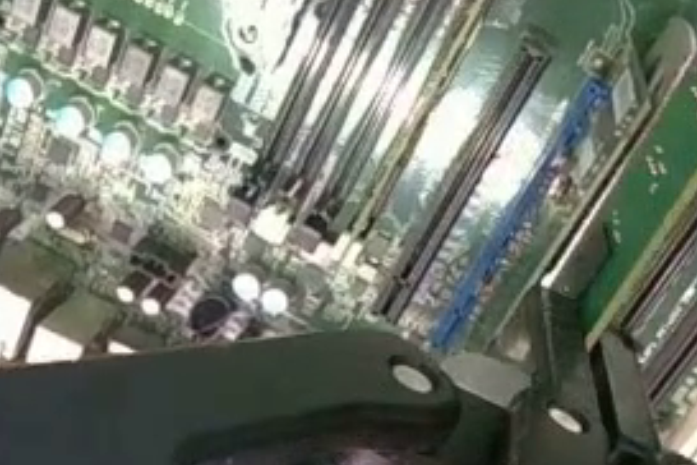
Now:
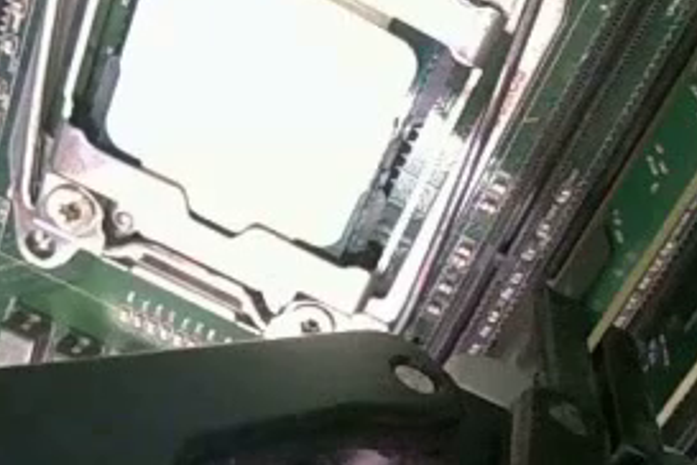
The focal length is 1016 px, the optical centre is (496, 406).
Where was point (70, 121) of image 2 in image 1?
out of view
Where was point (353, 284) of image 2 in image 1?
out of view
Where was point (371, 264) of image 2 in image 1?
out of view
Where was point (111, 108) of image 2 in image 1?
out of view
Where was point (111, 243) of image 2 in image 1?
out of view
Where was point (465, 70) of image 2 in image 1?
out of view
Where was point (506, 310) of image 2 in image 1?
out of view
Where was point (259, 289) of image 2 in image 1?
out of view
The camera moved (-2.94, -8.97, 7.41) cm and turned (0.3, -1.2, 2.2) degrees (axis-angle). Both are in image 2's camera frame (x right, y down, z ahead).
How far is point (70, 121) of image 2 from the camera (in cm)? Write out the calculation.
Same point in image 1: out of view, so can't triangulate
Estimated depth ≈ 16.9 cm
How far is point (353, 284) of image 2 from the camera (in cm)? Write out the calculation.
Same point in image 1: out of view, so can't triangulate
Estimated depth ≈ 18.1 cm
